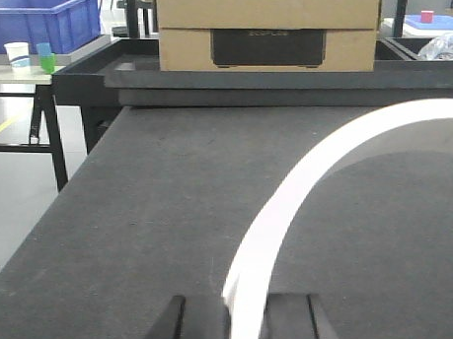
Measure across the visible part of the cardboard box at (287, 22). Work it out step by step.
Real span ≈ 44.4 cm
Opposite edges: (159, 22), (378, 22)
Span in pixels = 378 − 159 = 219 px
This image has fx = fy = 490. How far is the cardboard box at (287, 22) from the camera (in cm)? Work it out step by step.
Distance = focal length × real span ÷ span in pixels = 490 × 44.4 ÷ 219 = 99.3 cm
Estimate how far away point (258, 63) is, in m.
1.052
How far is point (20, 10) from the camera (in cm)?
156.1
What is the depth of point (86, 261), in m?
0.556
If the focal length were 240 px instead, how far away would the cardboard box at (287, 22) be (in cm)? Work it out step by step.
Distance = focal length × real span ÷ span in pixels = 240 × 44.4 ÷ 219 = 48.7 cm
